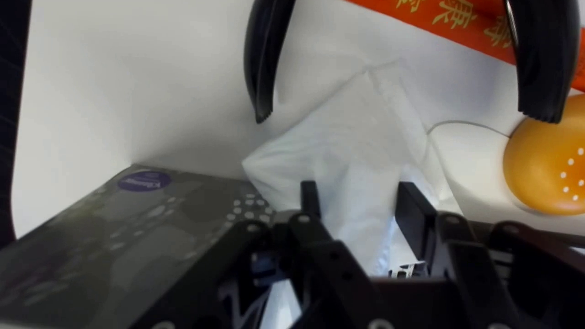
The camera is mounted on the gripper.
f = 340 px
[request] Tell me the distance from the viewpoint to the crumpled napkin at (347,141). Measure in metres. Answer in JSON.
[reply] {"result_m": 0.191}
[request] Which is the more distant of the surface at (136,215) and the surface at (310,302)? Answer in JSON.
[reply] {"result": "surface at (136,215)"}
[request] how far past the surface at (451,215) is the surface at (327,110), depth-wise
Measure in metres. Answer in JSON.
[reply] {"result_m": 0.066}
[request] For this image, determine the depth of the surface at (247,34). Measure in metres. Answer in JSON.
[reply] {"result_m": 0.157}
[request] Camera-to-surface at (135,272) range? Measure in metres. Answer in JSON.
[reply] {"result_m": 0.132}
